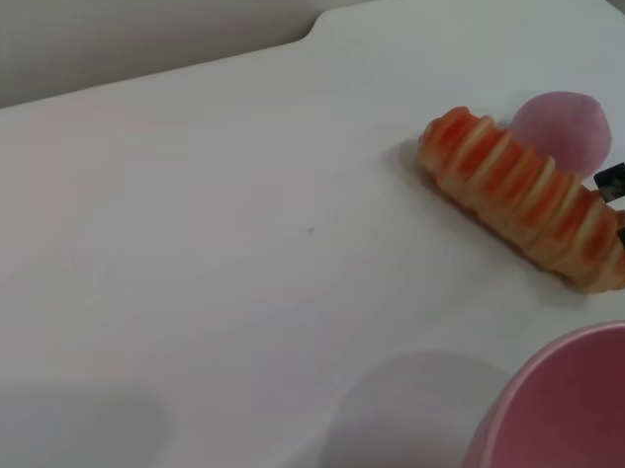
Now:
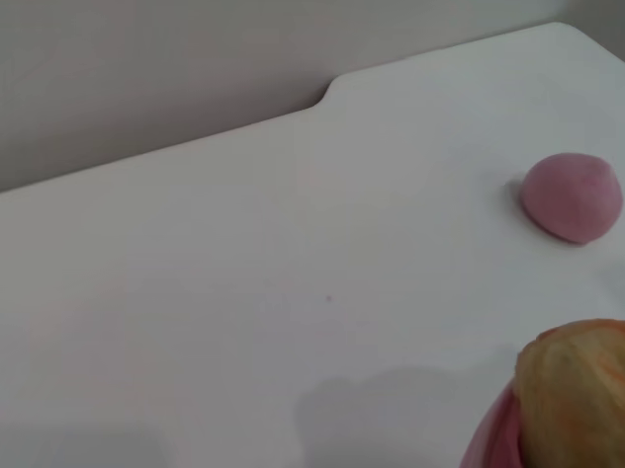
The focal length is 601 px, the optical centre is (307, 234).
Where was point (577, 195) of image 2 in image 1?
[566, 133]
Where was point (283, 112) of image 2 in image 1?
[270, 45]
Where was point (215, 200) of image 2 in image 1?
[199, 130]
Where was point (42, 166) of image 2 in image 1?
[20, 90]
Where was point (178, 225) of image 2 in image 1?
[162, 153]
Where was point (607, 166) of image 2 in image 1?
[596, 104]
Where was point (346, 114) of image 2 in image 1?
[335, 48]
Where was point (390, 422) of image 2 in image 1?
[374, 347]
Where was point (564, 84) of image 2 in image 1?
[556, 27]
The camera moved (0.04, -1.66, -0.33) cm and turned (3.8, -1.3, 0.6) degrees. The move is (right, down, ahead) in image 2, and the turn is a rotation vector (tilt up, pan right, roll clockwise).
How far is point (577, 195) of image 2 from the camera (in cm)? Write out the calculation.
In image 1: (566, 133)
Lens distortion: small
With the camera's turn undone = (566, 133) rotated by (-3.8, 1.3, -0.6) degrees = (579, 170)
Disparity in y = 170 - 195 = -25 px
Pixels from centre = 170 - 234 = -64 px
Depth = (focal length * move down - pixels from centre * move ahead) / disparity = (601 * (-1.66) - (-64) * (-0.33)) / (-25) = (-997.66 - 21.12) / (-25) = -1018.78 / (-25) = 40.8 cm
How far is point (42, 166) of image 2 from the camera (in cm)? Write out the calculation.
In image 1: (20, 90)
Lens distortion: small
With the camera's turn undone = (20, 90) rotated by (-3.8, 1.3, -0.6) degrees = (39, 136)
Disparity in y = 136 - 166 = -30 px
Pixels from centre = 136 - 234 = -98 px
Depth = (focal length * move down - pixels from centre * move ahead) / disparity = (601 * (-1.66) - (-98) * (-0.33)) / (-30) = (-997.66 - 32.34) / (-30) = -1030 / (-30) = 34.3 cm
